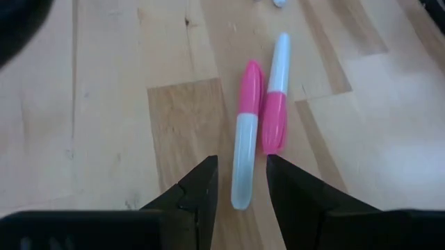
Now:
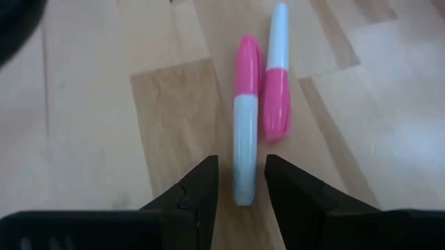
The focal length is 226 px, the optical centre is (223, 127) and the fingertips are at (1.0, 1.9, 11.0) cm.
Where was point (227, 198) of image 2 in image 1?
[226, 201]
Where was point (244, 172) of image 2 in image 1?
[242, 179]
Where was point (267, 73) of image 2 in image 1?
[267, 95]
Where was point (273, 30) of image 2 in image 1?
[276, 58]
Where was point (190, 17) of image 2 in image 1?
[203, 41]
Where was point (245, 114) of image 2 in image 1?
[246, 130]
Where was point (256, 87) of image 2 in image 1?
[257, 107]
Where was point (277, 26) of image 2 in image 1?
[280, 55]
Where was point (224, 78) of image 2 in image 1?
[230, 96]
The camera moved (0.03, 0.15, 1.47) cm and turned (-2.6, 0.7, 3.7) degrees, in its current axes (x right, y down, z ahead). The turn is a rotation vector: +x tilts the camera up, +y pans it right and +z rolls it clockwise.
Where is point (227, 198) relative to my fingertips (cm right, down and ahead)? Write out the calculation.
Same point in image 1: (226, 201)
Lens distortion: small
Corrected for the turn = (226, 201) rotated by (2.6, -0.7, -3.7) degrees = (228, 190)
Disparity in y = 190 − 198 = -8 px, too small to triangulate
Estimated depth ≈ 10.2 cm
Right of the camera = (x − centre x) × depth / focal length = (227 − 223) × 10.2 / 226 = 0.2 cm
Down from the camera = (y − centre y) × depth / focal length = (198 − 127) × 10.2 / 226 = 3.2 cm
Offset = (right, down, depth) − fingertips = (0.2, 3.2, 10.2) − (1.0, 1.9, 11.0) = (-0.8, 1.3, -0.8) cm
Would the fingertips close on that exact spot? yes
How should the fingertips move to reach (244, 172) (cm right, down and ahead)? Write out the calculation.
Same point in image 1: (242, 179)
Lens distortion: small
Corrected for the turn = (242, 179) rotated by (2.6, -0.7, -3.7) degrees = (242, 167)
Disparity in y = 167 − 172 = -5 px, too small to triangulate
Estimated depth ≈ 9.9 cm
Right of the camera = (x − centre x) × depth / focal length = (244 − 223) × 9.9 / 226 = 0.9 cm
Down from the camera = (y − centre y) × depth / focal length = (172 − 127) × 9.9 / 226 = 2.0 cm
Offset = (right, down, depth) − fingertips = (0.9, 2.0, 9.9) − (1.0, 1.9, 11.0) = (-0.1, 0.1, -1.1) cm
Would the fingertips close on that exact spot? yes
